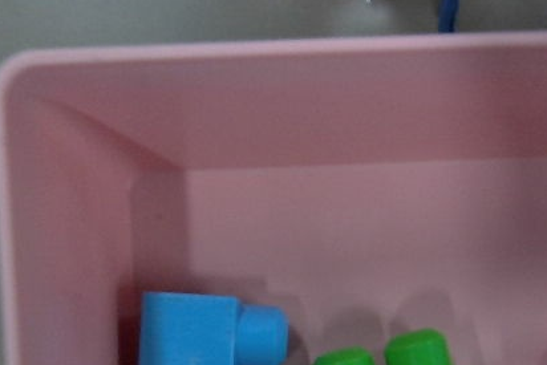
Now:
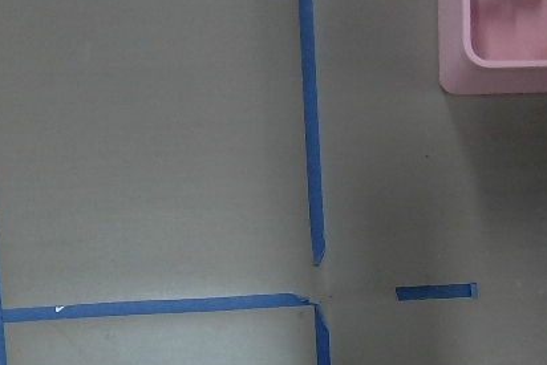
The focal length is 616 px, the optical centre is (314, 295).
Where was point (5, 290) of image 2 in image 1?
out of view
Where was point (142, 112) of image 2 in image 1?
out of view
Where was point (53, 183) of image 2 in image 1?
out of view
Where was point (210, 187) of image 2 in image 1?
out of view
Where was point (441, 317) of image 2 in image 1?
out of view
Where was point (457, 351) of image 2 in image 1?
out of view
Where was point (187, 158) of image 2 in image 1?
out of view
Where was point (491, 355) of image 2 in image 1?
out of view
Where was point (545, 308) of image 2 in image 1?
out of view
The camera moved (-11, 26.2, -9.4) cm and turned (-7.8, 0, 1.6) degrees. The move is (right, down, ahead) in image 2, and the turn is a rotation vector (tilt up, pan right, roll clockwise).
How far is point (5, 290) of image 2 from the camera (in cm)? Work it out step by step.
Same point in image 1: out of view, so can't triangulate
Depth by eye ~ 45.4 cm
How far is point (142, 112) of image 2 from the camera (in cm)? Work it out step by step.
Same point in image 1: out of view, so can't triangulate
Depth by eye ~ 44.5 cm
